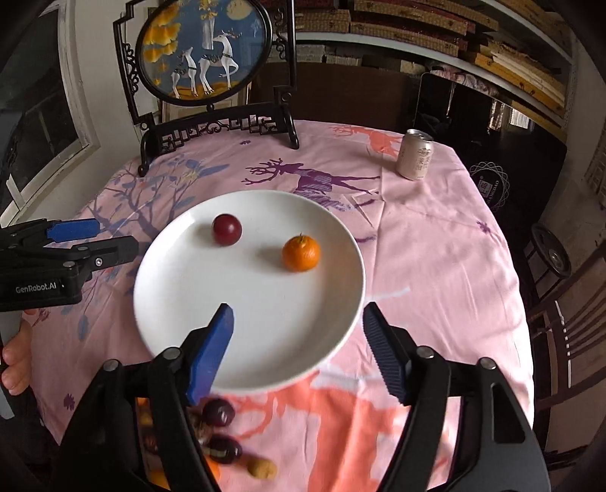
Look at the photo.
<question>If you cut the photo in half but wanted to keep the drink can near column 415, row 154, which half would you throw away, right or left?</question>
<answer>Left</answer>
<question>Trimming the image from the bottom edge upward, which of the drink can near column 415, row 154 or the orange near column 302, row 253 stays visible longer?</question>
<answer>The drink can</answer>
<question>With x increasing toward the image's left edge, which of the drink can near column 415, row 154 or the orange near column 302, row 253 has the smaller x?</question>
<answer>The drink can</answer>
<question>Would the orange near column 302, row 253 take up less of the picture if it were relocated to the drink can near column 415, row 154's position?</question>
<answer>Yes</answer>
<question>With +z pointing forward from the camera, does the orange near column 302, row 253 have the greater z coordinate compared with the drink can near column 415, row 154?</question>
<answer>No</answer>
